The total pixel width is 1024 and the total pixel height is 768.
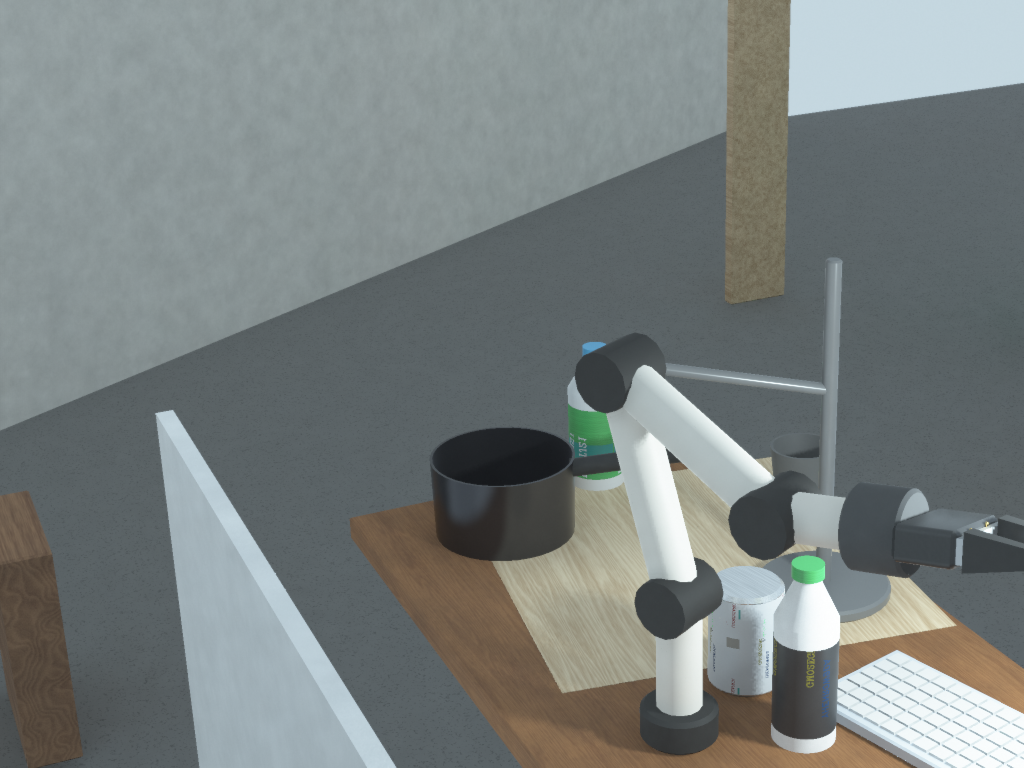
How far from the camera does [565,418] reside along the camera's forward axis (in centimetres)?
426.9

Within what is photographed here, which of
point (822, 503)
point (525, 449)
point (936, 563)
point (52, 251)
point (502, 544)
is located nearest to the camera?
point (936, 563)

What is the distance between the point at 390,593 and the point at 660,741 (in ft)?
6.25

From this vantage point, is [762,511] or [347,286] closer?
[762,511]

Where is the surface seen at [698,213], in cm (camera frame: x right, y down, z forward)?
(62.8, -57.5, 585.1)

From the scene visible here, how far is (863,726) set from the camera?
1626 mm

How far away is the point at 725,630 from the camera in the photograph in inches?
66.10

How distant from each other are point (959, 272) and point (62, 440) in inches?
104.34

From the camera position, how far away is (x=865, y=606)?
6.005 ft

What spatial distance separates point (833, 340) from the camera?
5.818ft

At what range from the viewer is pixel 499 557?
1983mm

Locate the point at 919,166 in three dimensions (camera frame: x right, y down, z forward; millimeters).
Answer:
(1478, -789, 6297)

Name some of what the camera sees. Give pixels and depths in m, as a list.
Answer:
- bottle (805, 662): 1.575 m
- pot (510, 508): 1.958 m

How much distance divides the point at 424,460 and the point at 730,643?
2.42 metres

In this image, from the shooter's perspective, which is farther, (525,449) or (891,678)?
(525,449)

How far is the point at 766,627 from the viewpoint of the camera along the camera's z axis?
1.67 meters

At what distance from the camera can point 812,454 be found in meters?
2.04

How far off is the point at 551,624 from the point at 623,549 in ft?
0.61
